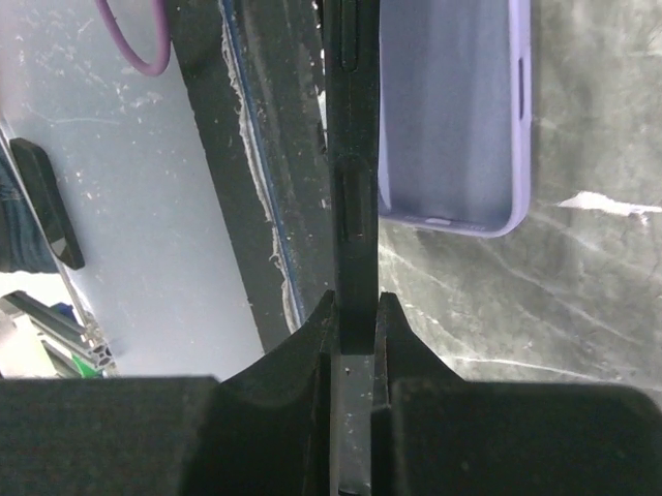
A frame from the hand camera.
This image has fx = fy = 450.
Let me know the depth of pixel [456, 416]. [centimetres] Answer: Roughly 3 cm from the viewpoint.
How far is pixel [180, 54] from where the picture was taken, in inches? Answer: Around 11 in.
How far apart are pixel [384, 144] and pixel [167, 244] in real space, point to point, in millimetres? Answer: ~264 mm
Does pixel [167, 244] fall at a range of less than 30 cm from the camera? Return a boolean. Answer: false
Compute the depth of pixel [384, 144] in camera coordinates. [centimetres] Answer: Roughly 20 cm.
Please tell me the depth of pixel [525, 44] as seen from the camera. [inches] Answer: It's 6 in away.
